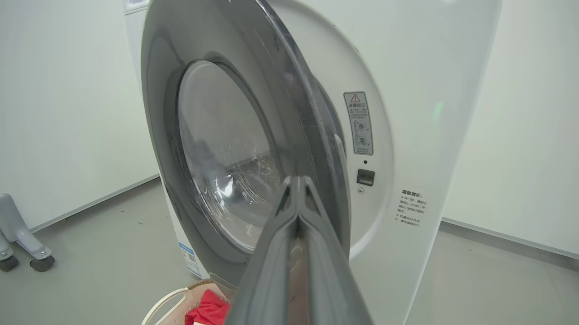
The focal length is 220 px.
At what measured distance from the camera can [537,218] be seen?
0.631 metres

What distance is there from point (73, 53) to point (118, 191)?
582 millimetres

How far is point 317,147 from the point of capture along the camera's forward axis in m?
0.135

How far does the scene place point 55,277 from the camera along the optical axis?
64.1 centimetres

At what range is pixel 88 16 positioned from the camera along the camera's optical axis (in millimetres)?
743

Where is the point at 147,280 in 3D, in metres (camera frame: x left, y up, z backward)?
(0.412, -0.352, -0.648)

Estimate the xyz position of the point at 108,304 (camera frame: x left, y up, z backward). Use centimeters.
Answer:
(47.7, -38.2, -57.7)

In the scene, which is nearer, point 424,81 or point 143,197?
point 424,81

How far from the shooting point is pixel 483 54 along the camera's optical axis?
17.1 centimetres

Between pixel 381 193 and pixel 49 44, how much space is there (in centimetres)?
105.6

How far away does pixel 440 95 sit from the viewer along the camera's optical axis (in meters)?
0.195

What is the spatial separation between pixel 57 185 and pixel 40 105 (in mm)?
300

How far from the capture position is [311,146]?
0.439ft

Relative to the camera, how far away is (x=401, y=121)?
0.723 feet

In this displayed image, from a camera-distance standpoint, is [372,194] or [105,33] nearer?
[372,194]

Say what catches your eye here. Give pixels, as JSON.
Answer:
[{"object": "door", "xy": [253, 118]}]

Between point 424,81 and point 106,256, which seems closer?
point 424,81

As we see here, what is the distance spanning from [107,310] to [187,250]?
25.2cm
